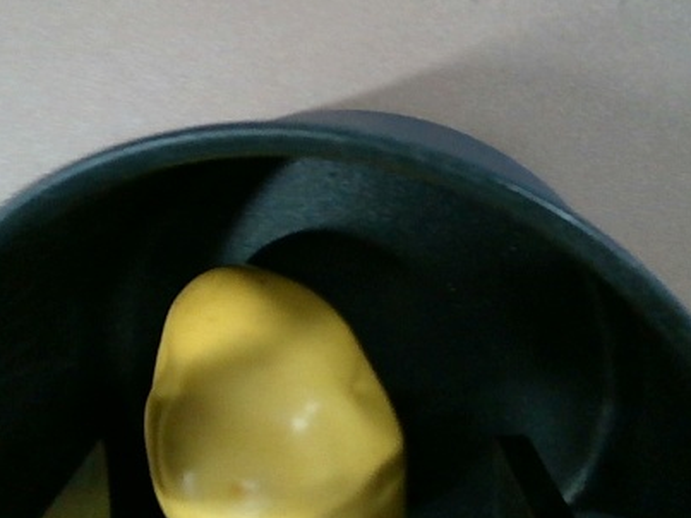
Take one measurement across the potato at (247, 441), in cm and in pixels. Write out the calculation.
Real size ≈ 6.2 cm
Edge pixels: (144, 441), (403, 441)
Size in pixels = 403 - 144 = 259 px
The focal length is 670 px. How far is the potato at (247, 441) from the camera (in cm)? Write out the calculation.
Depth = focal length · real size / size in pixels = 670 · 6.2 / 259 = 16.0 cm
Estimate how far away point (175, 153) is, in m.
0.113
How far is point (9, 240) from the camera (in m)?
0.129
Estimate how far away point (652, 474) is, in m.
0.162
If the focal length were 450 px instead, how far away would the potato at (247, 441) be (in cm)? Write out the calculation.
Depth = focal length · real size / size in pixels = 450 · 6.2 / 259 = 10.8 cm
